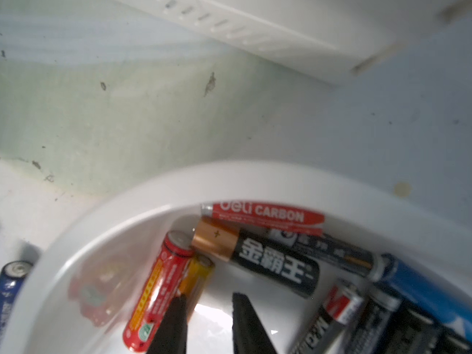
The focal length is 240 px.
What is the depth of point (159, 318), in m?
0.099
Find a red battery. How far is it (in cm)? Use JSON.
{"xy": [159, 291], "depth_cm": 9.6}
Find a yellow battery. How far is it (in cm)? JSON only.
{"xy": [197, 280], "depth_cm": 9.9}
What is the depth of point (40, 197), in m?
0.121
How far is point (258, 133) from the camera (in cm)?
10.3
